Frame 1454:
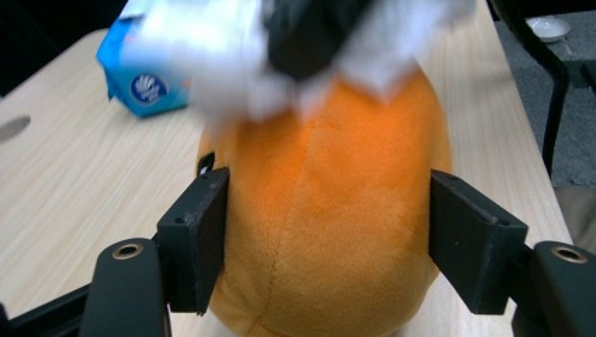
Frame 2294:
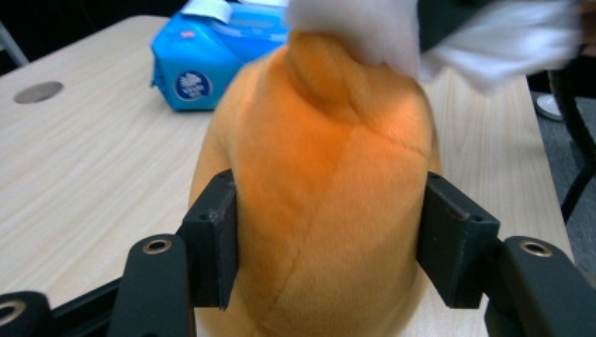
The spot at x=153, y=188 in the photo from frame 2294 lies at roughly 24 cm from the camera.
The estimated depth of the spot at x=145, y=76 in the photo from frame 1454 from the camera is 27 cm.
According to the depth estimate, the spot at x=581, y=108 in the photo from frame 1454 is 103 cm from the camera.
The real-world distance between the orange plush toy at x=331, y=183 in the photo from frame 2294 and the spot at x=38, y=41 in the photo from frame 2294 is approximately 213 cm.
